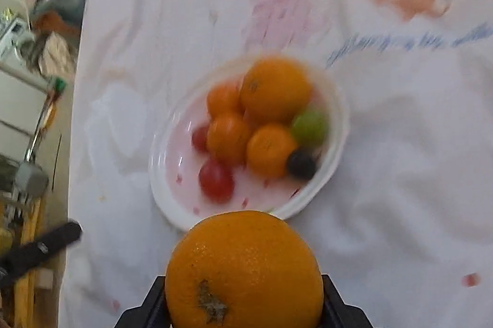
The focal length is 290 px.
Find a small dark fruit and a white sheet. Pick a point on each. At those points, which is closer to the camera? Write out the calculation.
Small dark fruit: pixel (300, 164), depth ~ 21.9 cm
White sheet: pixel (473, 216), depth ~ 15.7 cm
Comparison: 15.7 < 21.9
Answer: white sheet
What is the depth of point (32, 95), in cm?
200.5
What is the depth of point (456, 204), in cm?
16.3
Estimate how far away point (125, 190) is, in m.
0.315
